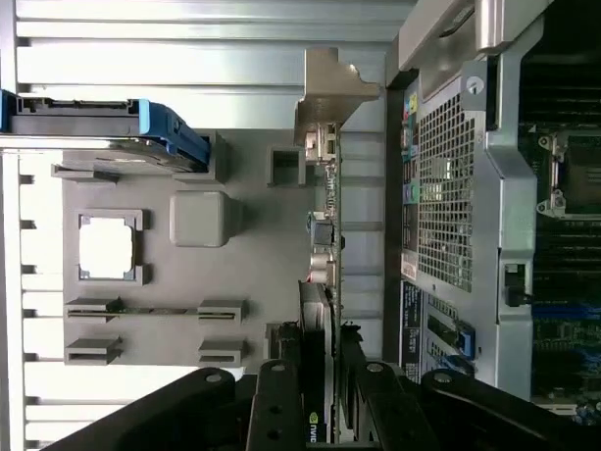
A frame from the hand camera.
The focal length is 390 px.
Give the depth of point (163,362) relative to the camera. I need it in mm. 338 mm
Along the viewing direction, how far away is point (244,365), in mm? 333 mm
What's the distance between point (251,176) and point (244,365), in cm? 16.4 cm
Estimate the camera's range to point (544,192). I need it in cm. 32.8 cm
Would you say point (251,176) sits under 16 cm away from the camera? No
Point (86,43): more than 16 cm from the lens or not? Yes
